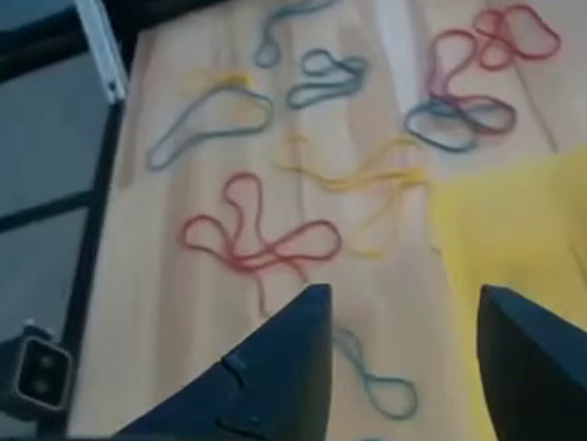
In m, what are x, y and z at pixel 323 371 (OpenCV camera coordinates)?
(0.005, 0.023, 0.091)

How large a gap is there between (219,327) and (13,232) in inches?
66.76

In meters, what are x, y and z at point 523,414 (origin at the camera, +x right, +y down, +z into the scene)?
(0.033, 0.028, 0.083)

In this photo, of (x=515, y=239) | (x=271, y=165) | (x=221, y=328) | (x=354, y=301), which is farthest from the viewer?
(x=271, y=165)

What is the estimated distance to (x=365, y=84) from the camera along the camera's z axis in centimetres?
51.6

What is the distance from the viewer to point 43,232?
73.85 inches

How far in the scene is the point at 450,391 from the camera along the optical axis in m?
0.346

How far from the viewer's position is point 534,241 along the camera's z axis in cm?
37.4

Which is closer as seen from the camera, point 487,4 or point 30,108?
point 487,4

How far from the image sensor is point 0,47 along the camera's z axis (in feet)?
2.498

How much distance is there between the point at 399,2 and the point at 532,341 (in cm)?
53.8

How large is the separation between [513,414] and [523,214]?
31.6 centimetres

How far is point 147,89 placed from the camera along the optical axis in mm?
636

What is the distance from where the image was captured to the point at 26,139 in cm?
220.5

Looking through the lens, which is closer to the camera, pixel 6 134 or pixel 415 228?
pixel 415 228

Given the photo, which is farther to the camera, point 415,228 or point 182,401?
point 415,228

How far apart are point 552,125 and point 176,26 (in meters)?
0.439

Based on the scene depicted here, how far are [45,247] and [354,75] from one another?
153.1 centimetres

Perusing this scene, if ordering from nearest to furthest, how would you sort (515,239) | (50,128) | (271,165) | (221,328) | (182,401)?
(182,401) → (515,239) → (221,328) → (271,165) → (50,128)

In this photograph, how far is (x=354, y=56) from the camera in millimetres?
542

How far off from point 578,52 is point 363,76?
17.8 cm

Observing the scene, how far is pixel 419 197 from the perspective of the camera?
0.430m

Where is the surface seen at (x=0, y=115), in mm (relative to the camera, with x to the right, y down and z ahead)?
(-1085, -394, 2371)
